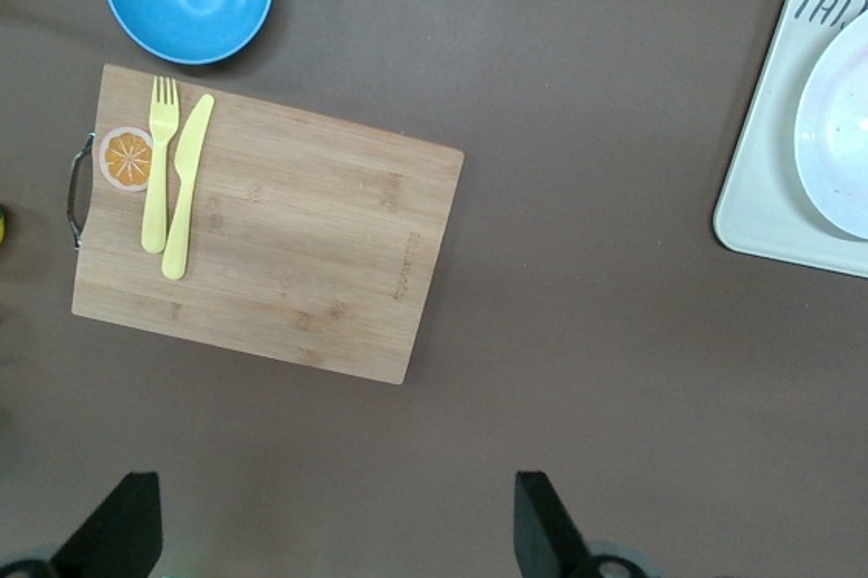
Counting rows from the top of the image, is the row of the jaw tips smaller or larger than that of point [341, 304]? Larger.
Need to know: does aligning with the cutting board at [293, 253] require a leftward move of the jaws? Yes.
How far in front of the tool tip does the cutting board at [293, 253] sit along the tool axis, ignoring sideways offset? About 40.8 cm.
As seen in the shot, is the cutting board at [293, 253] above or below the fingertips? Above.
